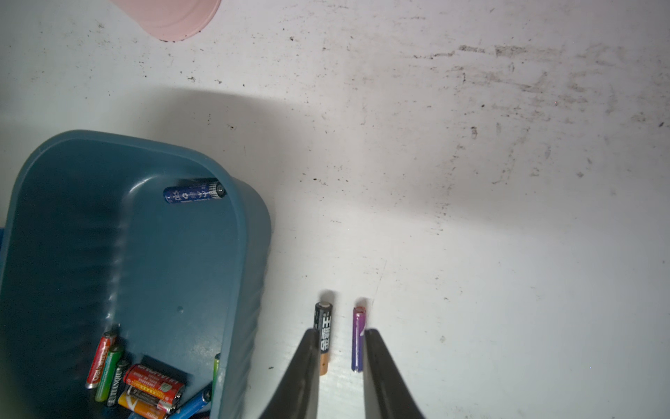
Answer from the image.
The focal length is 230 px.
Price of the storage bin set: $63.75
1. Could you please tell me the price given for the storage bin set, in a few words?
$63.75
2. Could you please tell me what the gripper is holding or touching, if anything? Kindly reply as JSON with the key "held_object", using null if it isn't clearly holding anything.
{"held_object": null}
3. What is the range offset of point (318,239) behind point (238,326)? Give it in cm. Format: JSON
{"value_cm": 5.3}
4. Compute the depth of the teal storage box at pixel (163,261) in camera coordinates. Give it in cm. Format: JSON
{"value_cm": 20.7}
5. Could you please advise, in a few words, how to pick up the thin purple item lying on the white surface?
Grip gently across its narrow sides.
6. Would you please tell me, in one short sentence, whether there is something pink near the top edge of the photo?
Yes, there is something pink near the top edge.
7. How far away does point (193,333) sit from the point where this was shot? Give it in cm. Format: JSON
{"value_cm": 20.1}
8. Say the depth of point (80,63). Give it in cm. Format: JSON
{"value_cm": 22.4}
